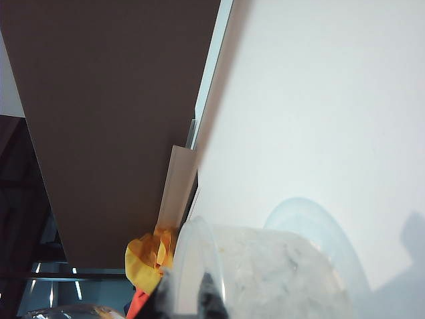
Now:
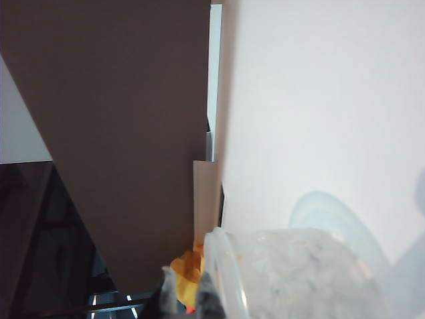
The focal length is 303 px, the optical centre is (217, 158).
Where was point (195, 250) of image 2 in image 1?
[155, 234]
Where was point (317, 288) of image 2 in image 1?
[292, 292]
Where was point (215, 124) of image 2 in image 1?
[202, 113]
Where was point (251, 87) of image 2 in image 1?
[250, 83]
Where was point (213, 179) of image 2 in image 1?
[188, 167]
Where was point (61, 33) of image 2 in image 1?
out of view
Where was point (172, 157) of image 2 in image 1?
[151, 138]
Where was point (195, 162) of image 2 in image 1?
[174, 147]
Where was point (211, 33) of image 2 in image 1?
[217, 21]
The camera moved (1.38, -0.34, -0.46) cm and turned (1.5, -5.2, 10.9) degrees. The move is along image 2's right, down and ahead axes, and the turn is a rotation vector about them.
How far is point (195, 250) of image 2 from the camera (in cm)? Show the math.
In image 1: (155, 234)
Lens distortion: small
Without the rotation = (155, 234) rotated by (-1.5, 5.2, -10.9) degrees = (199, 249)
Shift in x = 199 - 195 = 4 px, too small to triangulate
Depth: about 94.4 cm
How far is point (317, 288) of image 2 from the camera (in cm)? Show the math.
In image 1: (292, 292)
Lens distortion: small
Without the rotation = (292, 292) rotated by (-1.5, 5.2, -10.9) degrees = (349, 286)
Shift in x = 349 - 317 = 32 px
Pixels from centre = 349 - 217 = 132 px
Depth = (focal length * move right - pixels from centre * move ahead) / shift = (303 * 1.38 - 132 * (-0.46)) / 32 = (418.14 - (-60.72)) / 32 = 478.86 / 32 = 15.0 cm
